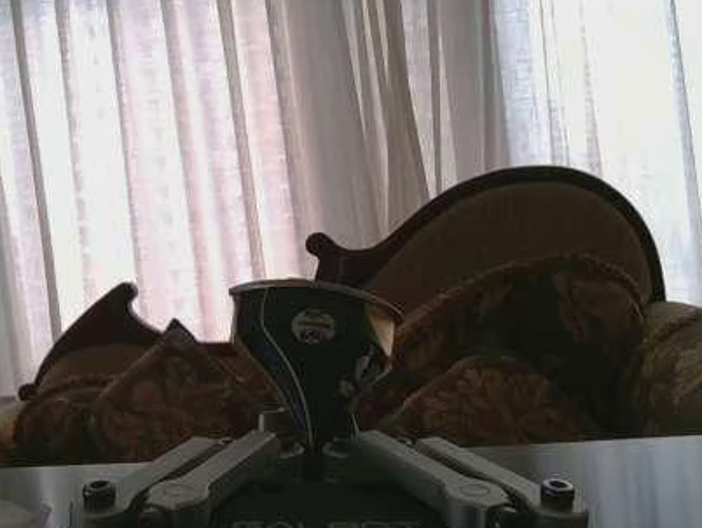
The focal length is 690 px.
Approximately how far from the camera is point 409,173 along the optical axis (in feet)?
7.525

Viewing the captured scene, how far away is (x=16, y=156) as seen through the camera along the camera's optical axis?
2393 mm

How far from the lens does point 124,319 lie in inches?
70.99

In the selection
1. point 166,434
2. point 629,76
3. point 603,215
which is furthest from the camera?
point 629,76

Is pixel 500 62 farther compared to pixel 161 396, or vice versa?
pixel 500 62

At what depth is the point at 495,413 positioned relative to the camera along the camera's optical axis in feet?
4.250

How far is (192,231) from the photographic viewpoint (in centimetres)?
236.7

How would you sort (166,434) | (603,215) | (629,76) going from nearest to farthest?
(166,434) < (603,215) < (629,76)

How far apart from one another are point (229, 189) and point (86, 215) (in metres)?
0.544

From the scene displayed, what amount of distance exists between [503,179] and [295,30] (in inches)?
39.89

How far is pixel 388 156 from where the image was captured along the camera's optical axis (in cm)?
232.3

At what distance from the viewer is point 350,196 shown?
233.0cm

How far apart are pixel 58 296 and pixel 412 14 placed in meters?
1.595

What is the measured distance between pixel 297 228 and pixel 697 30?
138.9 cm

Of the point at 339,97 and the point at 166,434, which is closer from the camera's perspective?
the point at 166,434

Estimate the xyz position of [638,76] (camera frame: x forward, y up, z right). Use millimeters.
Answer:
(2262, 594, 899)

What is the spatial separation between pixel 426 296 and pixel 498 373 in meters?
0.342

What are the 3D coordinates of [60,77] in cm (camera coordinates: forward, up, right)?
(236.8, 67.8, -105.4)

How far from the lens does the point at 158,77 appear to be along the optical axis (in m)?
2.348

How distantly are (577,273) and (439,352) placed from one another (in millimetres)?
323

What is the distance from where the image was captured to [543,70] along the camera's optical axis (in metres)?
2.287

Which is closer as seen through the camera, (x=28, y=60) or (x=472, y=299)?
(x=472, y=299)

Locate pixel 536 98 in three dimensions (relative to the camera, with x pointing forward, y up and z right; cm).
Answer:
(229.4, 53.6, 59.6)
